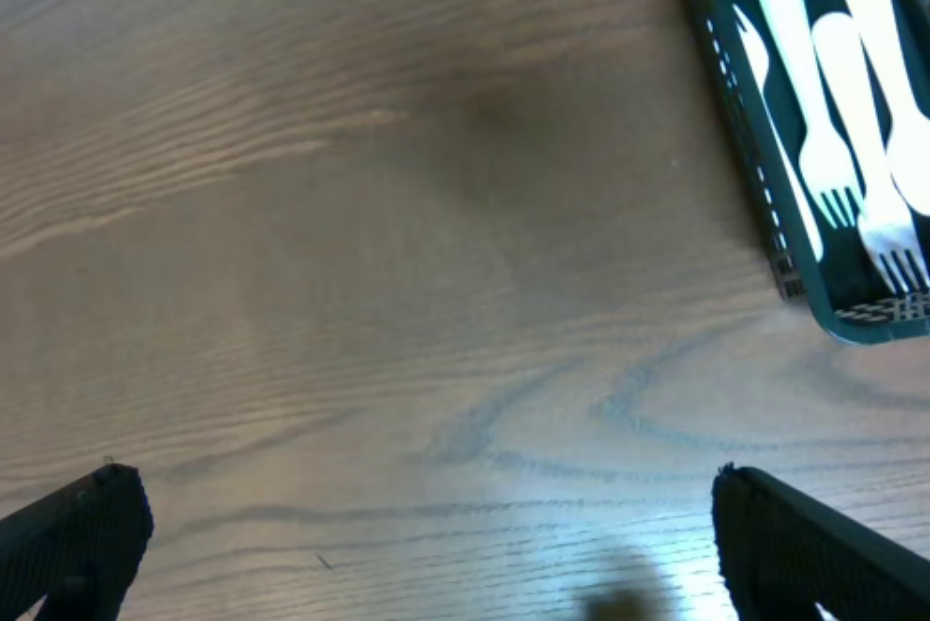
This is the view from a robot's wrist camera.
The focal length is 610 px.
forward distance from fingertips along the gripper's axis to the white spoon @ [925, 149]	25.1 cm
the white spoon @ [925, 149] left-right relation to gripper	Right
